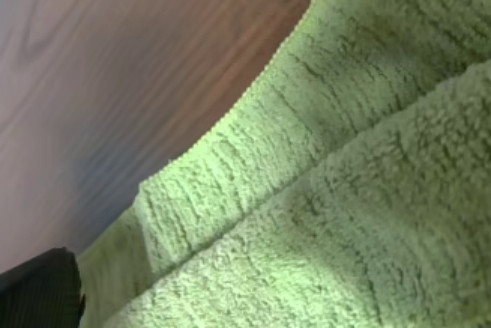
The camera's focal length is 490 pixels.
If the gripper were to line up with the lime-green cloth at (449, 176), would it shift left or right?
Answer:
right
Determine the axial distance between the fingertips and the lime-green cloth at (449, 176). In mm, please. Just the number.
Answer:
12
